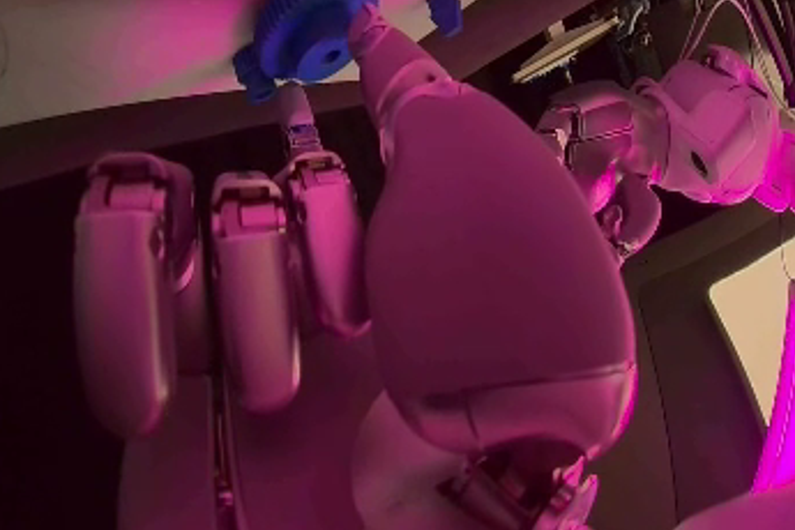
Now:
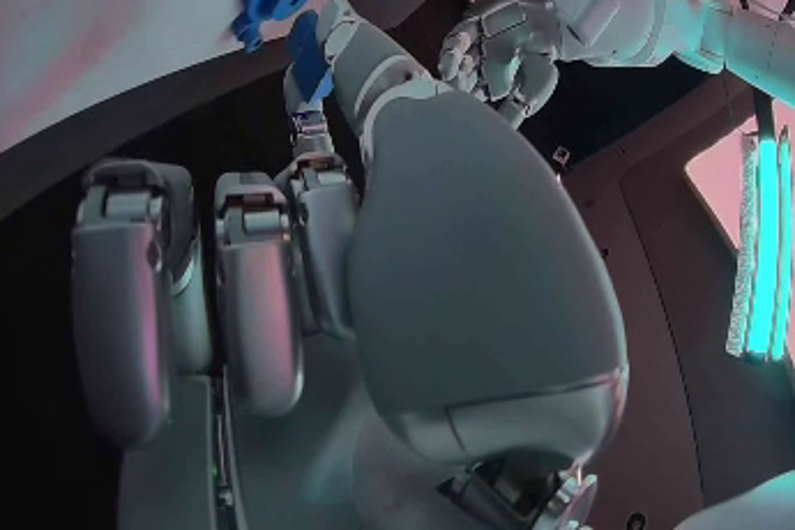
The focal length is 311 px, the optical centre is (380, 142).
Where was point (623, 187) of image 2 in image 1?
[640, 300]
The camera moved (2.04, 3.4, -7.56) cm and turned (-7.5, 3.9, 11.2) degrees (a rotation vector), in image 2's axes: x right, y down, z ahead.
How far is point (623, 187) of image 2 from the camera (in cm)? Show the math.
Match in image 1: (640, 300)
Lens distortion: too large to triangulate
Estimated depth ≈ 204.3 cm
